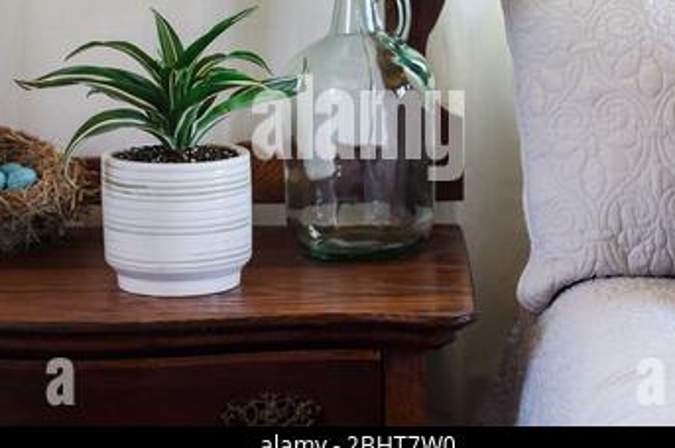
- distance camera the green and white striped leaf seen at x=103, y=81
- Roughly 1.80 meters from the viewpoint.
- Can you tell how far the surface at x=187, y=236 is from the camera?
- It's about 1.79 meters away.
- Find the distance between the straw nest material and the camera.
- It's about 1.91 meters away.
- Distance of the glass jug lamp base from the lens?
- I'd say 1.94 meters.
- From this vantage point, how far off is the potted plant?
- Close to 1.78 meters.
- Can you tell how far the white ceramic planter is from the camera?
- It's roughly 1.79 meters from the lens.
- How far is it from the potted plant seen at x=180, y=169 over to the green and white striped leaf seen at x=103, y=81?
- 0.12 meters
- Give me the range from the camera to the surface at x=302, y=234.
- Roughly 1.95 meters from the viewpoint.
